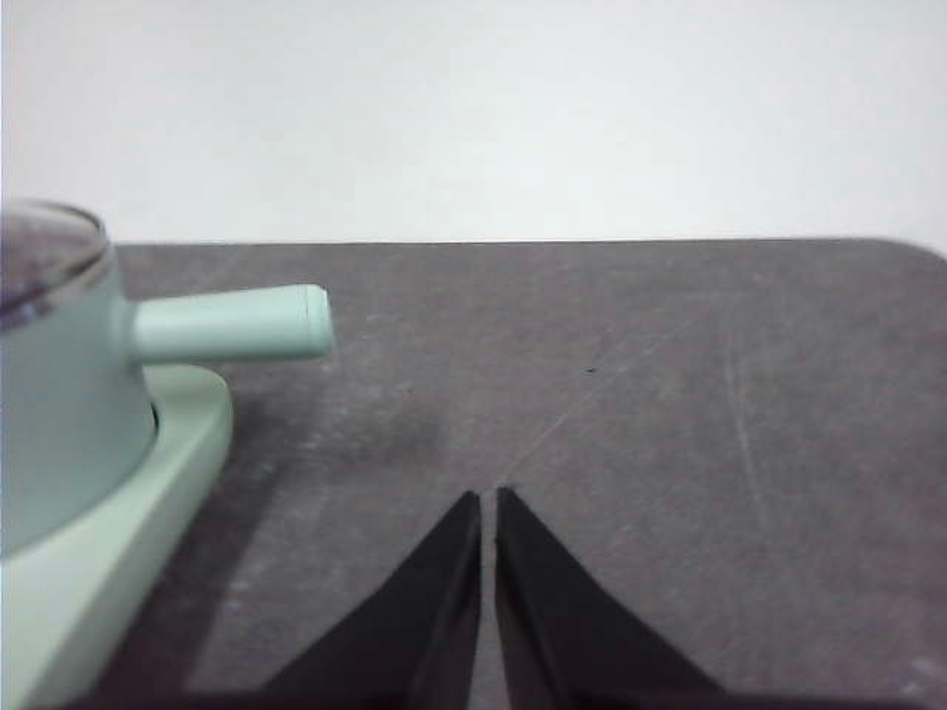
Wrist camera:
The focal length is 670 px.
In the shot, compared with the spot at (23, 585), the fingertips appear higher.
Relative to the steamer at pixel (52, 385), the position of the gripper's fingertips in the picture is lower.
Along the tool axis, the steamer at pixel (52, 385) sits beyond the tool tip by 113mm.
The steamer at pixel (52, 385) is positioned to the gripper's left.
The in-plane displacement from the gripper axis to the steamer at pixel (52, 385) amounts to 154mm to the left and 24mm down.
